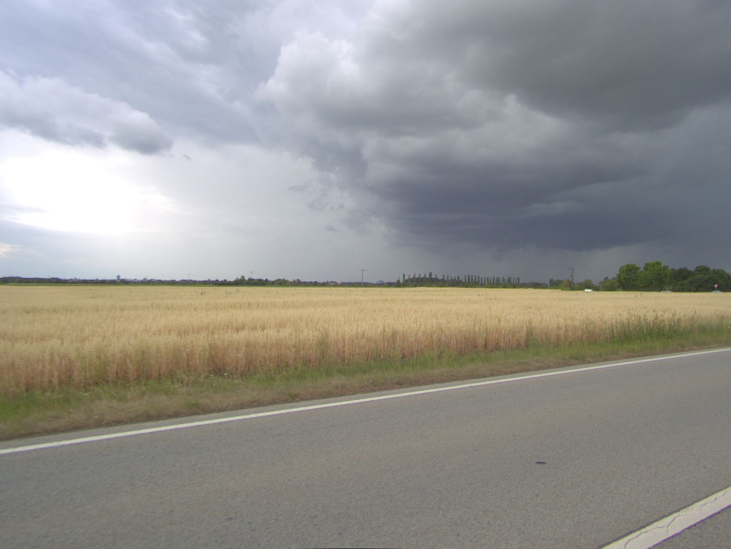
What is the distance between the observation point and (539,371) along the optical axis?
25.9 feet

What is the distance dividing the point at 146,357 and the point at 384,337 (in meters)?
4.35

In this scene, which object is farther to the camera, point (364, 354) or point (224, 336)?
point (364, 354)

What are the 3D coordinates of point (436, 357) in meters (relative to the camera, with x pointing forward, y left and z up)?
(8.65, -1.35, -1.53)

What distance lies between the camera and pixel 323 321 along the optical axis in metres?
9.45

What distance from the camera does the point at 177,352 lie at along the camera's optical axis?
7186mm

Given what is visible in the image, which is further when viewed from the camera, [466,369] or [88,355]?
[466,369]

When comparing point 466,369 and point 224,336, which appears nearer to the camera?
point 224,336

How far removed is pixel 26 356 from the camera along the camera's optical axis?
6.09 meters

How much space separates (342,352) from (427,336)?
2.13 metres

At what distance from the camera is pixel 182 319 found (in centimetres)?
859

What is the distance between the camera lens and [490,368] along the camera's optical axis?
8152 millimetres

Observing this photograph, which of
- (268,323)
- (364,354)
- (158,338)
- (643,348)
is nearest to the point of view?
(158,338)

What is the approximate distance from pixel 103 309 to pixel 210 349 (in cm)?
567

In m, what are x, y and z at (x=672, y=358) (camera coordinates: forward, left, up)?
(9.62, -6.46, -1.70)

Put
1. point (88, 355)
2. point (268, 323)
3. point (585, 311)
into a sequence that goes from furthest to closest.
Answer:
point (585, 311)
point (268, 323)
point (88, 355)

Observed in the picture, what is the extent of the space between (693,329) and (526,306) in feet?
17.7

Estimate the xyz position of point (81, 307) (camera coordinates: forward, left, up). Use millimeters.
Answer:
(11213, 7199, -804)

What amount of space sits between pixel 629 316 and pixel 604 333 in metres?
1.29

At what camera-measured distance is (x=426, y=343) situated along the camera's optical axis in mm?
9384

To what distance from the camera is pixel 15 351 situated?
6.14m

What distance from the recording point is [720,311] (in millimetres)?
16705

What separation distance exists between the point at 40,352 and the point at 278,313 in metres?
4.82
